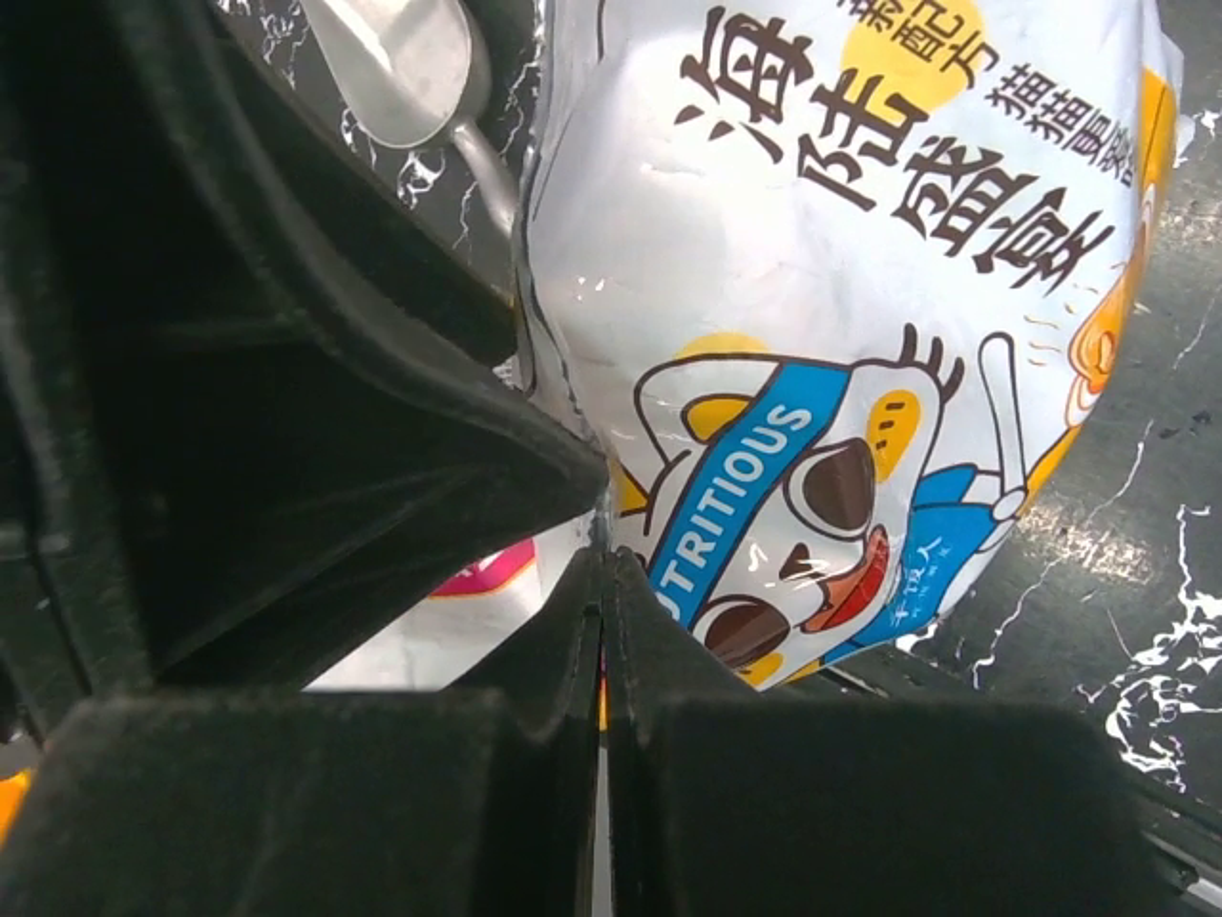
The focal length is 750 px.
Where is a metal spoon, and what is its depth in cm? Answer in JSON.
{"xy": [405, 58], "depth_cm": 38.4}
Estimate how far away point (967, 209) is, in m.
0.16
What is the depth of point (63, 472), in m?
0.06
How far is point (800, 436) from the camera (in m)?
0.16
